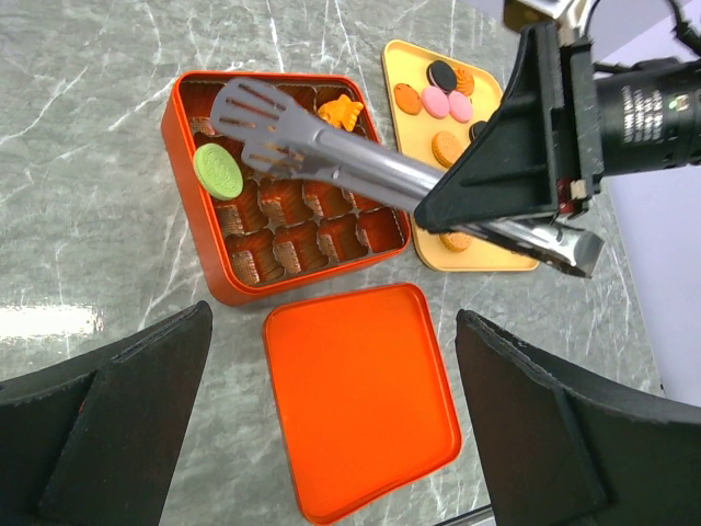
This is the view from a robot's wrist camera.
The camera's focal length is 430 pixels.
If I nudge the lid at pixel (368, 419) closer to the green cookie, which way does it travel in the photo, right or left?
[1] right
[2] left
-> 2
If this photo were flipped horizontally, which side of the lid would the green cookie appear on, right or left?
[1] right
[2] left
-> 1
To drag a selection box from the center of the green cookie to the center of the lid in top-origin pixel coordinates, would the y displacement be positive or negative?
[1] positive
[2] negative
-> 1
